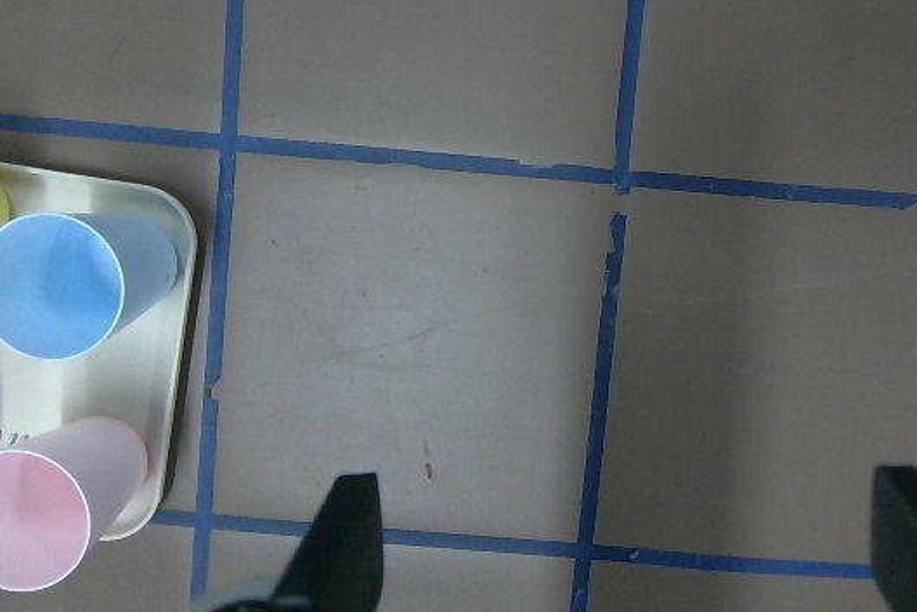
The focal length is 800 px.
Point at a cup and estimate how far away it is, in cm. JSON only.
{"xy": [71, 477], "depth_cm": 41.6}
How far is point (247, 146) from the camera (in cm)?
48.8
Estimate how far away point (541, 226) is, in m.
0.494
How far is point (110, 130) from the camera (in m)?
0.486
